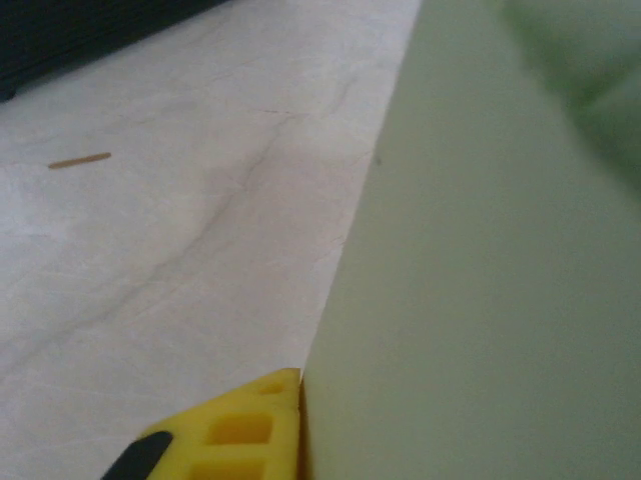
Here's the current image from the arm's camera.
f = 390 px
The depth at the surface at (x=304, y=287) is 21 centimetres.
The depth at the surface at (x=142, y=121) is 27 centimetres.
The depth at the surface at (x=162, y=129) is 27 centimetres.
The depth at the surface at (x=25, y=184) is 25 centimetres.
The depth at the surface at (x=151, y=58) is 31 centimetres.
The depth at the surface at (x=67, y=220) is 24 centimetres.
The real-world distance between the surface at (x=151, y=58) and the surface at (x=67, y=220) is approximately 15 centimetres.
The surface at (x=148, y=210) sits 24 centimetres from the camera.
